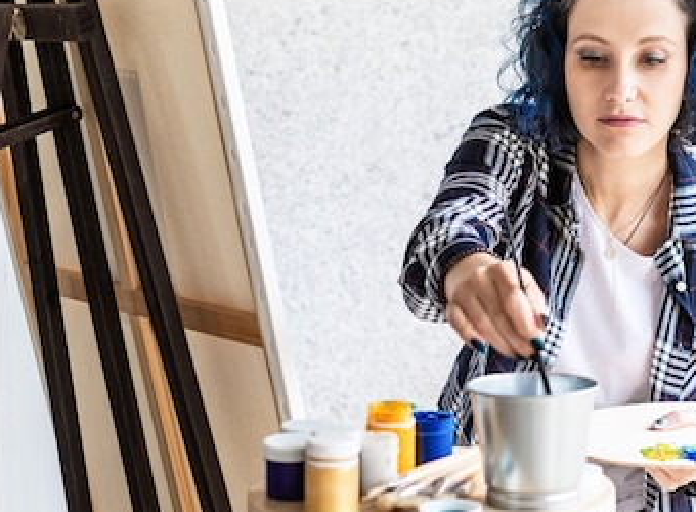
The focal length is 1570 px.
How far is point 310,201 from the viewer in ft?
8.88

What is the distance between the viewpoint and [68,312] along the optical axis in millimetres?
2125

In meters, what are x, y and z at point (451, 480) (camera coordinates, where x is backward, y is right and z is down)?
(-1.39, 0.09, 0.20)

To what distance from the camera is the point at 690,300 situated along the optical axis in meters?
1.85

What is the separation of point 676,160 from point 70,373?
78cm

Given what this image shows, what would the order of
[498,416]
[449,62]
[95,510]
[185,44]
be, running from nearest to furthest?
[498,416] → [185,44] → [95,510] → [449,62]

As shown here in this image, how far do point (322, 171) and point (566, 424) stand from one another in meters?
1.43

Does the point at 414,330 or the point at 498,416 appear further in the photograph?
the point at 414,330

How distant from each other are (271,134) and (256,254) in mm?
1117

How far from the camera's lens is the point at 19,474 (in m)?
2.50

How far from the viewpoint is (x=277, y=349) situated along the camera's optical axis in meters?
1.62

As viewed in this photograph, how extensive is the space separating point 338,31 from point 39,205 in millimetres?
930

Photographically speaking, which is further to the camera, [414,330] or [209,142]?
[414,330]

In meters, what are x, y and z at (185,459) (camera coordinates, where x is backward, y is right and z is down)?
(-1.92, -0.19, 0.24)

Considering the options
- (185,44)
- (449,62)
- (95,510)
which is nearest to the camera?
(185,44)

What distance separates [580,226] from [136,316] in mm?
541

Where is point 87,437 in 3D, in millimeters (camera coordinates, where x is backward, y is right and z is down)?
(-2179, -352, 244)

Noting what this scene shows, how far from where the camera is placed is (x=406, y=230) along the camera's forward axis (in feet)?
8.91

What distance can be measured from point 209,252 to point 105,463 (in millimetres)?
558

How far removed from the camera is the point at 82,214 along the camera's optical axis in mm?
1748

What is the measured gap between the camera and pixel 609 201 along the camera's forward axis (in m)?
1.93

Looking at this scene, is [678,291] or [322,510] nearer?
[322,510]

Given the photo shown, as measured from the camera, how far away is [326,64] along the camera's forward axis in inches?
105
